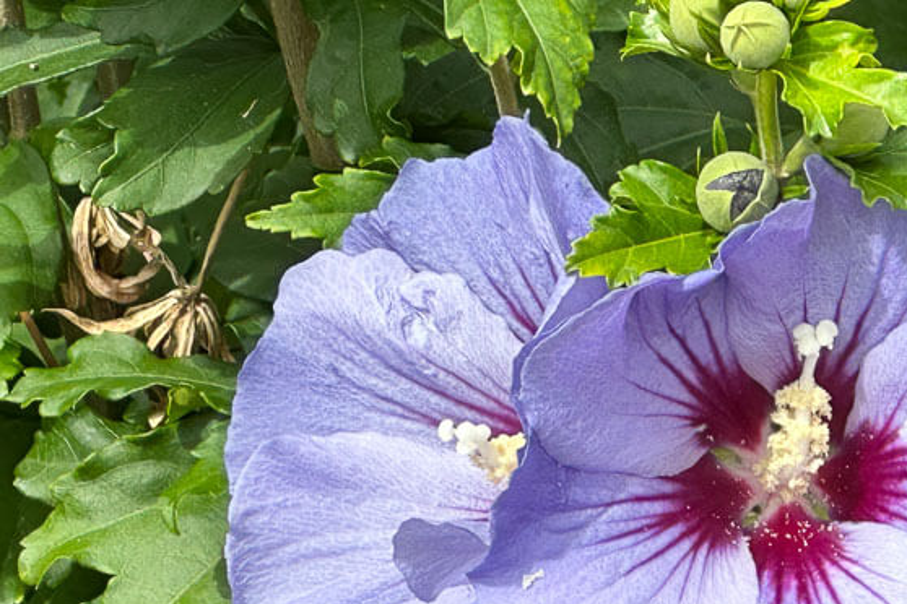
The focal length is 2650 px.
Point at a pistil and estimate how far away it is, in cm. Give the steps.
Position in the image: (800, 419)
Opposite edges: (784, 499), (820, 322)
Size in the image = √((820 - 784)² + (499 - 322)²) = 181 px
True size ≈ 2.7 cm
Distance from the camera = focal length · true size / size in the image = 2650 · 2.7 / 181 = 39.5 cm
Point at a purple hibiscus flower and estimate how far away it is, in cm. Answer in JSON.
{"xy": [402, 432], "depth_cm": 41.2}
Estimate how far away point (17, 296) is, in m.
0.482
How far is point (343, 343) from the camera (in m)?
0.407
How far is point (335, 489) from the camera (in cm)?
39.9
